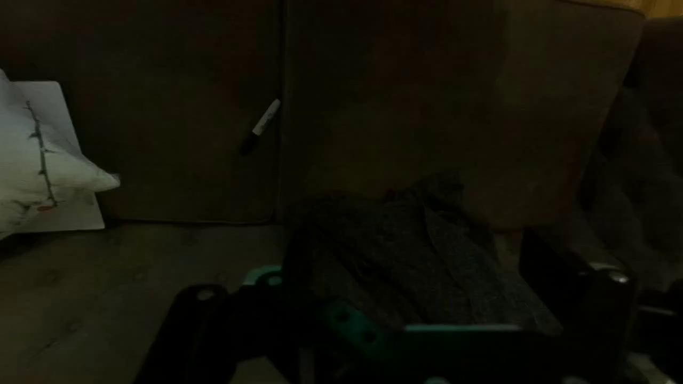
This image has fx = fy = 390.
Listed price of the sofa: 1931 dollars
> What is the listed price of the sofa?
The listed price of the sofa is 1931 dollars.
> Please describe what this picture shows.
The picture shows a dimly lit brown sofa with a dark, crumpled cloth, a marker and a white patterned pillow on it, with parts of a robotic gripper visible along the bottom edge.
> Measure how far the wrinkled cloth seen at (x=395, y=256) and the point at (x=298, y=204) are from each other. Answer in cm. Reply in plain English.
About 26.5 cm, straight-line.
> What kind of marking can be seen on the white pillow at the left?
The pillow bears a dark, branch-like design with a small touch of red.
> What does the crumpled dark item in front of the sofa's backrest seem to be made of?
It seems to be made of fabric.
